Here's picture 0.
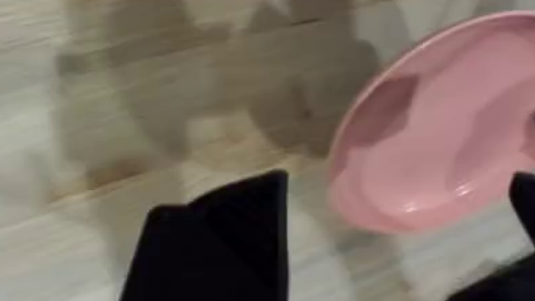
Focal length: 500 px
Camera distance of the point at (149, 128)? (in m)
Approximately 0.418m.

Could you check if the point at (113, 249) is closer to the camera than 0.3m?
no

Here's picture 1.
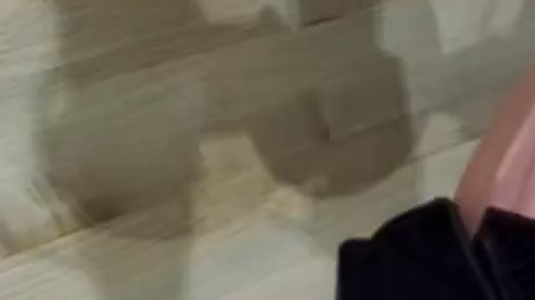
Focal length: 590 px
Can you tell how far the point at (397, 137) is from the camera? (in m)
0.486m.

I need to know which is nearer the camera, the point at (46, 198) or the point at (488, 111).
The nearer one is the point at (46, 198).

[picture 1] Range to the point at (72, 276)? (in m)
The point at (72, 276) sits about 0.415m away.

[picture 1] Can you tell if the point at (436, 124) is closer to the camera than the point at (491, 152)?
no

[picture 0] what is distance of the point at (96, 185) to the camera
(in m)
About 0.414m from the camera.

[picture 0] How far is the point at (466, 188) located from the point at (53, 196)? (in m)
Approximately 0.321m.

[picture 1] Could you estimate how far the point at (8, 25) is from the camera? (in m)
0.364m or so.

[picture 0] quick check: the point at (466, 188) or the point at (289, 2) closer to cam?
The point at (466, 188) sits closer.

